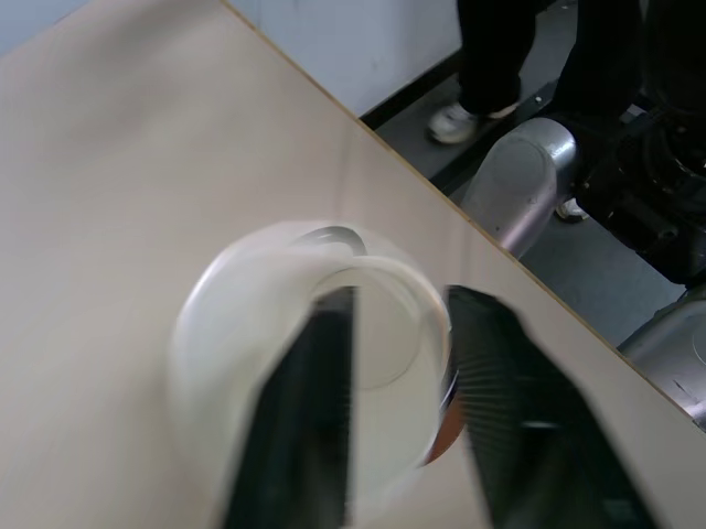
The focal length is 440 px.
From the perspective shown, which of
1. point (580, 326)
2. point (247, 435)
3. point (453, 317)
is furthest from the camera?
point (580, 326)

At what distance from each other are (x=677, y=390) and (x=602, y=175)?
0.21 m

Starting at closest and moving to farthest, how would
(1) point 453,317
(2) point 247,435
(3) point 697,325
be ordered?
1. (2) point 247,435
2. (1) point 453,317
3. (3) point 697,325

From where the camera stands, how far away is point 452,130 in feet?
3.75

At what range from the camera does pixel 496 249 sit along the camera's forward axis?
286mm

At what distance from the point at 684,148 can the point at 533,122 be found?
5.79 inches

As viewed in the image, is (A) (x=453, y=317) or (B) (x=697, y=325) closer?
(A) (x=453, y=317)

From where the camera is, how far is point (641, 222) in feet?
1.27

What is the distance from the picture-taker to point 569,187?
44.9 cm

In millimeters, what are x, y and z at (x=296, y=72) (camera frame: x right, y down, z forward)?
(-49, -169, 373)

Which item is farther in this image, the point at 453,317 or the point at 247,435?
the point at 453,317

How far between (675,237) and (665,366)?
118mm

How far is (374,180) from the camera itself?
0.32 metres

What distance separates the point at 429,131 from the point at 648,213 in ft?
2.91

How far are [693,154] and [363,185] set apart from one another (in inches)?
9.92

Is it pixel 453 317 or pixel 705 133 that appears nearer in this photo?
pixel 453 317

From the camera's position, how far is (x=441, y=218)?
301mm

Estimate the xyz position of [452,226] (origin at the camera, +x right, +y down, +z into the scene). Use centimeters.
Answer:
(6.8, -2.8, 29.8)

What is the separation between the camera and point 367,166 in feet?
1.07

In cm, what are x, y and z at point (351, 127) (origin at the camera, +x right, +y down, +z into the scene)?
(-0.2, -11.1, 34.3)

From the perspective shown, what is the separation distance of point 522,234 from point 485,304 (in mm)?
445

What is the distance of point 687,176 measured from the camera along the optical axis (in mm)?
338

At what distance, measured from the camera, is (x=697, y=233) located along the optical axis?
366mm
